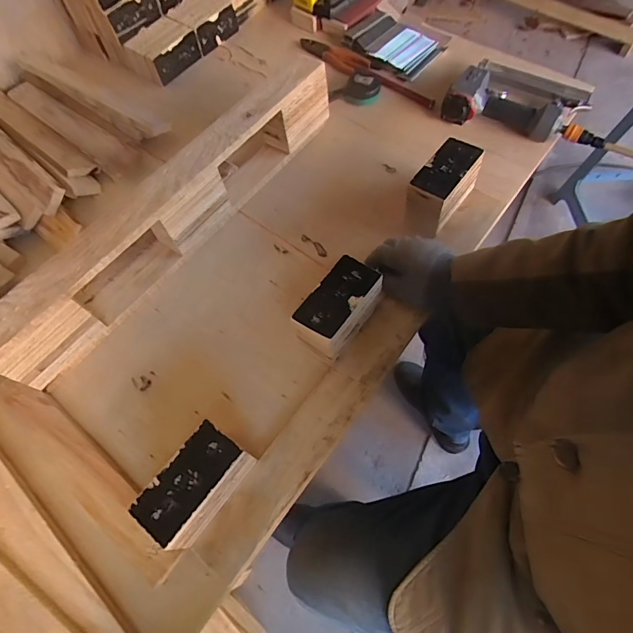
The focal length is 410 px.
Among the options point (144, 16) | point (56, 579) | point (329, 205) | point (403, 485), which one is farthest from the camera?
point (403, 485)

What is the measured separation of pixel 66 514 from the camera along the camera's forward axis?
476 mm

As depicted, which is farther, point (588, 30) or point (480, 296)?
point (588, 30)

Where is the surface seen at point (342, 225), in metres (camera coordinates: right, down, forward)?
(0.043, -0.153, 0.684)

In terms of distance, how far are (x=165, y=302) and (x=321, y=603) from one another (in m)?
0.467

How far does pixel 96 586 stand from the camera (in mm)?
442

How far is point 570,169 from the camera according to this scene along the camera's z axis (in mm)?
1489

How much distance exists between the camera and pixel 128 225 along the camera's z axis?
1.798 ft

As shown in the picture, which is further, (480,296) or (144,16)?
(144,16)

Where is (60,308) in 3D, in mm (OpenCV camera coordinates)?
(-317, -10, 505)

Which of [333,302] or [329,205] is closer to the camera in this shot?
[333,302]

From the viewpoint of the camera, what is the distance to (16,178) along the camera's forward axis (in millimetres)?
676

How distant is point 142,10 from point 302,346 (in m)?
0.762

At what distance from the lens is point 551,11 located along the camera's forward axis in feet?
5.731

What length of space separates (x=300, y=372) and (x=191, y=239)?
10.87 inches

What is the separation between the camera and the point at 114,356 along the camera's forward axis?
585 mm

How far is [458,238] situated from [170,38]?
2.282 feet

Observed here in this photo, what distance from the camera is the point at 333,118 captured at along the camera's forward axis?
79.5cm

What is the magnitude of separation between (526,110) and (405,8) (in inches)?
63.70

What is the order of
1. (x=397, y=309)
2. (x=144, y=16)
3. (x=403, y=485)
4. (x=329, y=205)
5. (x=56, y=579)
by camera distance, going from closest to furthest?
1. (x=56, y=579)
2. (x=397, y=309)
3. (x=329, y=205)
4. (x=144, y=16)
5. (x=403, y=485)

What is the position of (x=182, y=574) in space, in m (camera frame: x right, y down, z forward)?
(-0.149, 0.286, 0.452)

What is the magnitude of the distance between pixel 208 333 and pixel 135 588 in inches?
12.53

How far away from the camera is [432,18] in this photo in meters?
1.938
